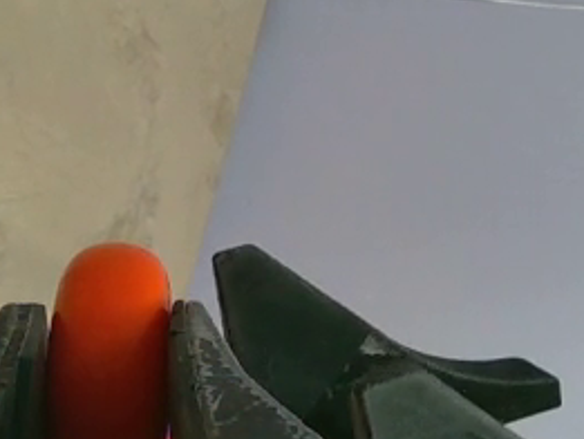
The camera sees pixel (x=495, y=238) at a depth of 29.9 in.
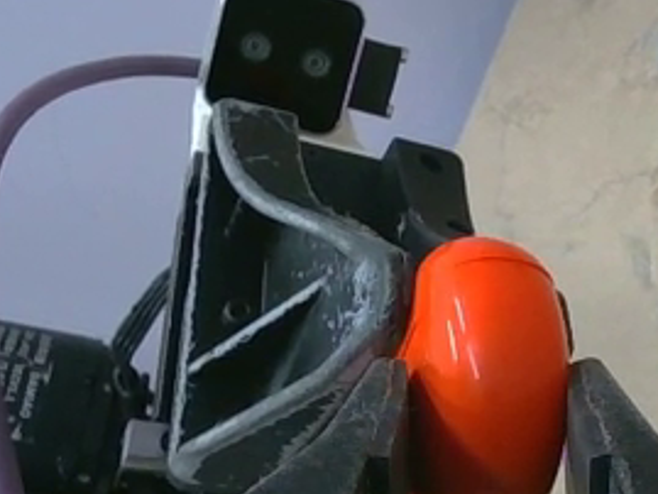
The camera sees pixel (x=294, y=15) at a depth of 11.3 in.
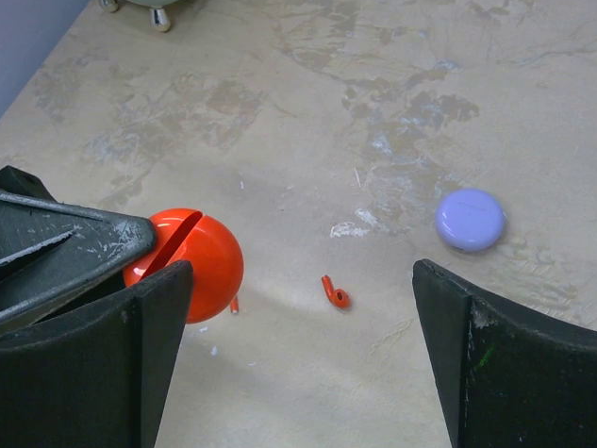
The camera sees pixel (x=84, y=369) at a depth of 3.0 in.
